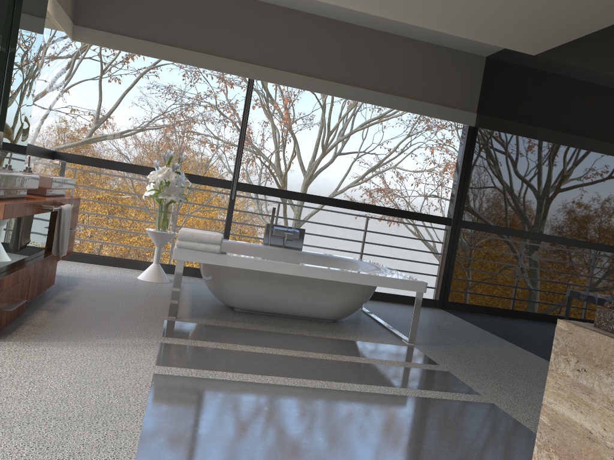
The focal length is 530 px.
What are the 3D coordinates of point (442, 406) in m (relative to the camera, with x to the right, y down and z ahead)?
(0.73, 0.97, 2.84)

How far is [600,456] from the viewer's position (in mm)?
1570

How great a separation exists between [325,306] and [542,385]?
168 centimetres

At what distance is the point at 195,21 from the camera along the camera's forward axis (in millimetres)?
5473

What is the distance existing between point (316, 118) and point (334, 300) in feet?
13.3

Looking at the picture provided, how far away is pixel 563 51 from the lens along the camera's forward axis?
483 centimetres

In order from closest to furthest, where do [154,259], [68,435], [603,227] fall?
1. [68,435]
2. [603,227]
3. [154,259]

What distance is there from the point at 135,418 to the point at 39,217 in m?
1.95

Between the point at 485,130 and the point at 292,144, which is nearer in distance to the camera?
the point at 485,130

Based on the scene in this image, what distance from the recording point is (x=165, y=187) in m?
4.96

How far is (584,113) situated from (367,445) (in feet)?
11.7

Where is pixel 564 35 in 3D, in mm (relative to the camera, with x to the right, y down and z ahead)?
(2248, -1658, 4642)

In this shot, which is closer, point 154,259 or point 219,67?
point 154,259

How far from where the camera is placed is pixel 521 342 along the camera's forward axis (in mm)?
4780

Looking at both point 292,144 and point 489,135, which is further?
point 292,144

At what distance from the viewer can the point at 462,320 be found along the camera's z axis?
5.76 meters

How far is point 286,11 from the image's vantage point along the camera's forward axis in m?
5.66

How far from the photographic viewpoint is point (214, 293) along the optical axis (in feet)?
14.2

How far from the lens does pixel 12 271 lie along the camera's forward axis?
300cm

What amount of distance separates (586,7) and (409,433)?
350 centimetres

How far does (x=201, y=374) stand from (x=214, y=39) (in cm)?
391

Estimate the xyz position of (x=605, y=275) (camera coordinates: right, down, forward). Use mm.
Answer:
(2223, 376, 3954)

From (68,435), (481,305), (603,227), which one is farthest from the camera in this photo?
(481,305)
